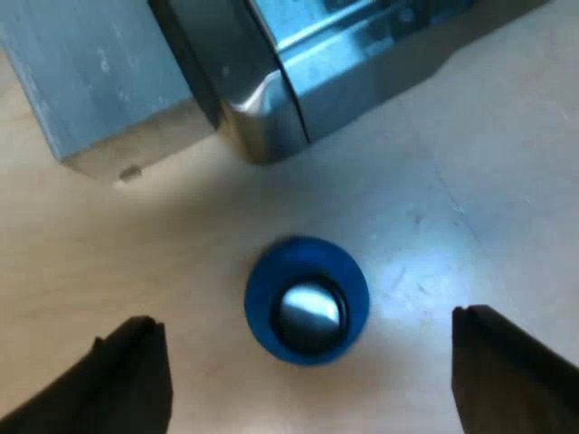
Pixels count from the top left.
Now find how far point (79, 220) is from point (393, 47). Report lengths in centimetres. 14.6
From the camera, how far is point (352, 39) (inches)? 7.2
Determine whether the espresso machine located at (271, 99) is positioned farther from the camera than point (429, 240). no
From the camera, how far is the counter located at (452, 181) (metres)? 0.236
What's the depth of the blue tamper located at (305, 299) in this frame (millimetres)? 214
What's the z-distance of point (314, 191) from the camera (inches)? 9.3
